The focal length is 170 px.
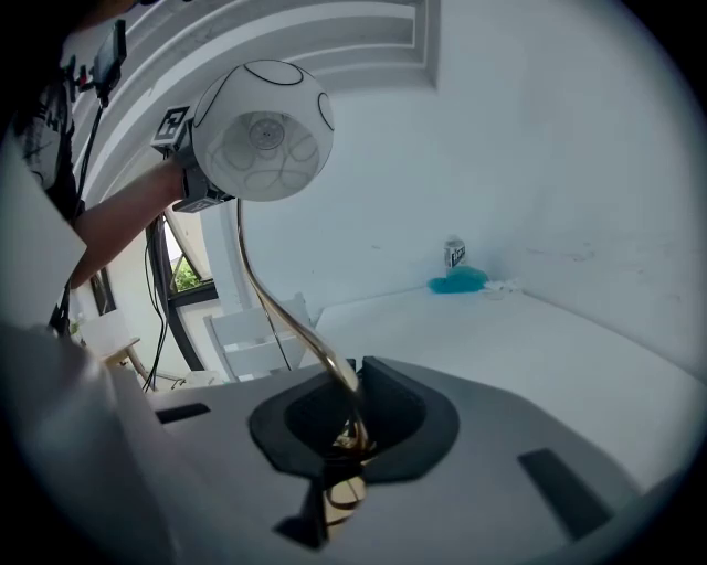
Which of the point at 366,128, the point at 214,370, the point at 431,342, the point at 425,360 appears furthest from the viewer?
the point at 214,370

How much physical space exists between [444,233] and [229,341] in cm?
86.5

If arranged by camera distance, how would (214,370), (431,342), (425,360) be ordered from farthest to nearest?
(214,370) → (431,342) → (425,360)

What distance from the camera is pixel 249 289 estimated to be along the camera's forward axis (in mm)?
606

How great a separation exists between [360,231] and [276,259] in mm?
326

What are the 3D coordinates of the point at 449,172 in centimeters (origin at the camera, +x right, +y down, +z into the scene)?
(34.7, -40.2, 51.7)

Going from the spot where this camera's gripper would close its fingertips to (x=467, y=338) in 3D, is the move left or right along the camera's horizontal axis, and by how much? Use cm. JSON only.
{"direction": "right", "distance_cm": 22.5}

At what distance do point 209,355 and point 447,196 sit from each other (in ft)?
5.951

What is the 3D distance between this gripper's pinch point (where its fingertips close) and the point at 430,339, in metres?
0.271

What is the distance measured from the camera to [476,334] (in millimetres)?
283

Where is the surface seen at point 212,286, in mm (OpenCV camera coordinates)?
(-896, 43, 851)

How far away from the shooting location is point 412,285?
61.2cm

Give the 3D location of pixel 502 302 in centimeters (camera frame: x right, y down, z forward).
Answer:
(39.1, 6.3, 36.3)

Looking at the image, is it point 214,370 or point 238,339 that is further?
point 214,370

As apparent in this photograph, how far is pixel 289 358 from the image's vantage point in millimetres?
529

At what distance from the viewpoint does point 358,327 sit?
17.01 inches

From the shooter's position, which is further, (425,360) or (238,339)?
(238,339)

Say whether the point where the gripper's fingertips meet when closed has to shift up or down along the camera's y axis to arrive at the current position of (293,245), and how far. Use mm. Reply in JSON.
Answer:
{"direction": "up", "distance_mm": 176}

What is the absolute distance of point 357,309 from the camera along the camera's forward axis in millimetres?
547

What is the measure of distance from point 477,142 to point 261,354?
1.154 meters

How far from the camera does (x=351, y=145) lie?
0.499 m

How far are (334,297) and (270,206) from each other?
1.352ft

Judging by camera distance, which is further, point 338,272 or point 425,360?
point 338,272

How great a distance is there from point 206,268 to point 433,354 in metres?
1.608

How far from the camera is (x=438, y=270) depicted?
60.0 centimetres

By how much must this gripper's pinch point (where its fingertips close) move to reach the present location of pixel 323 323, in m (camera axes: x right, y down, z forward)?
(-0.094, 0.081, 0.383)

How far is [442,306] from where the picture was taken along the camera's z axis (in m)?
0.440
